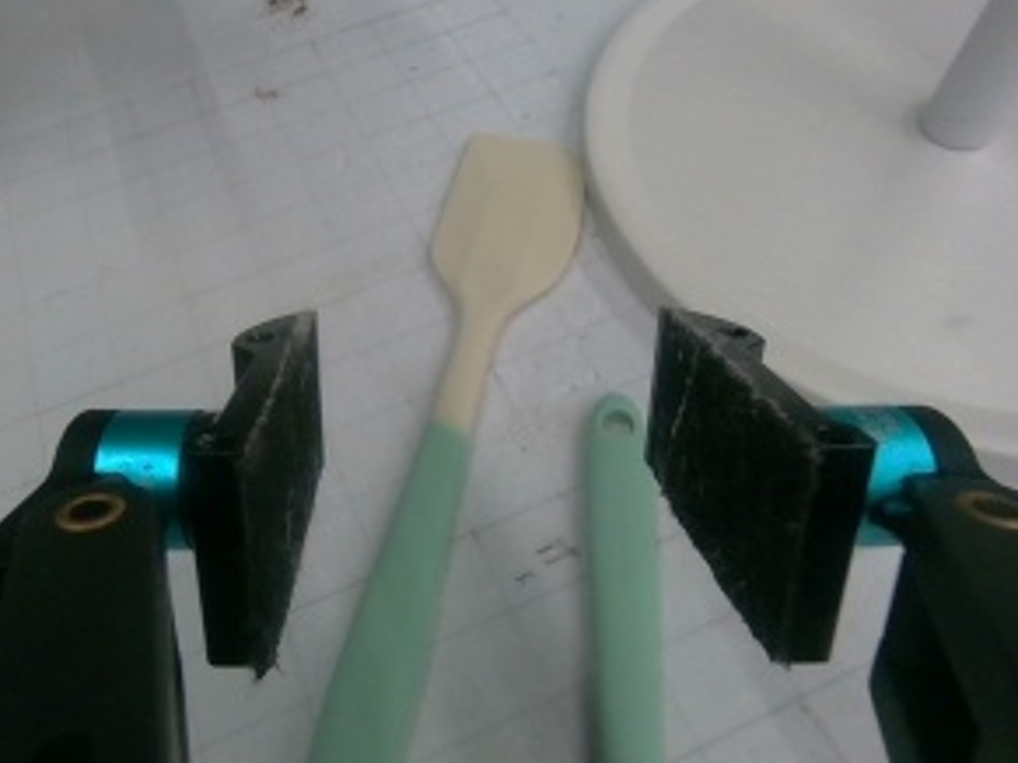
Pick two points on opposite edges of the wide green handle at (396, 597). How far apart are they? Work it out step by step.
Real size ≈ 1.6 cm
Endpoints: (365, 589), (436, 608)
Size in pixels = √((436 - 365)² + (608 - 589)²) = 73 px
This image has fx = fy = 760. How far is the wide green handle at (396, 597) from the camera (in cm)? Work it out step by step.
Distance from the camera = focal length × real size / size in pixels = 760 × 1.6 / 73 = 16.7 cm
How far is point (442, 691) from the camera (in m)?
0.161
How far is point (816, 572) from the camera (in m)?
0.072
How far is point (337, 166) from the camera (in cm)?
24.9
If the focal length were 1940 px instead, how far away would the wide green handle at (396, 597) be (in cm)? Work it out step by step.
Distance from the camera = focal length × real size / size in pixels = 1940 × 1.6 / 73 = 42.5 cm
